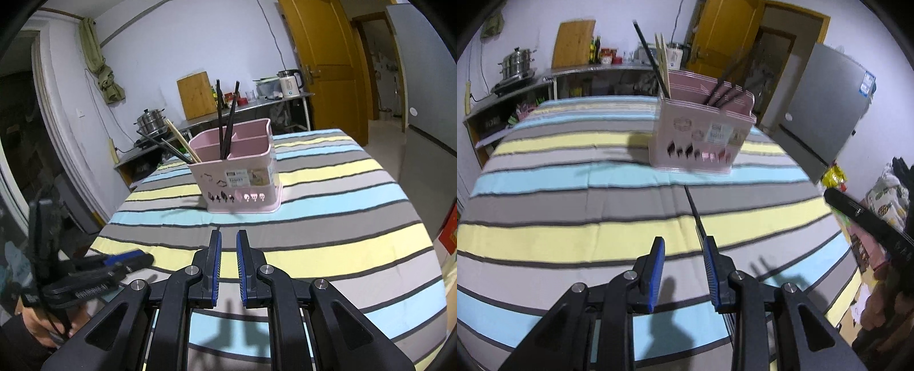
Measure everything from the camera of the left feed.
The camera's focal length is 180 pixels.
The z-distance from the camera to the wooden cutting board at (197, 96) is 149 cm.
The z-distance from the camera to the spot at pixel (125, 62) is 121 cm.
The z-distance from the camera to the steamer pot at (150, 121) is 132 cm.
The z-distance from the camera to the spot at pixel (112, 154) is 129 cm.
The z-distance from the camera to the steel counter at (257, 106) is 124 cm.
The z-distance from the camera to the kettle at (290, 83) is 114 cm.
